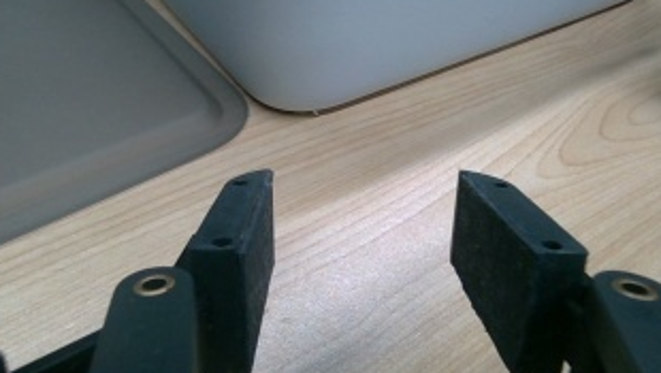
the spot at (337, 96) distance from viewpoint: 7.6 in
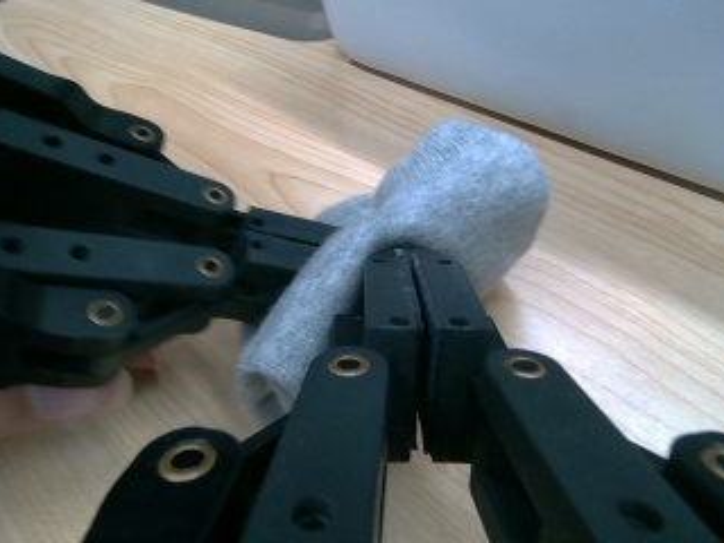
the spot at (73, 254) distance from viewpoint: 3.5 in
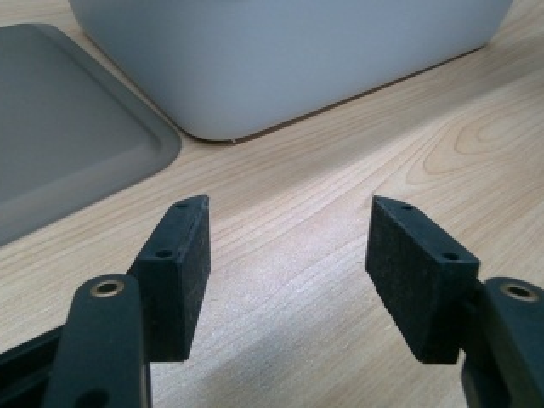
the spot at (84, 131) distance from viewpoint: 8.0 in
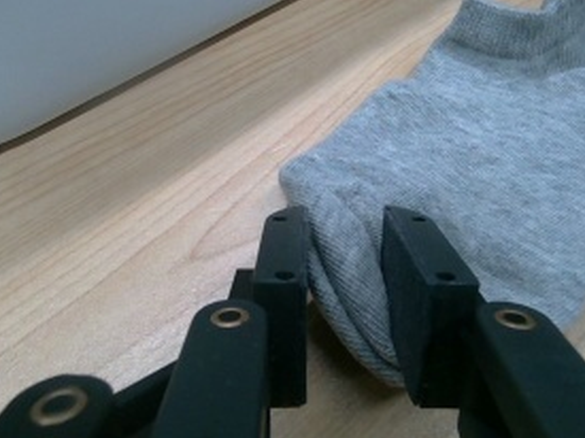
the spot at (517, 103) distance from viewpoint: 5.2 in
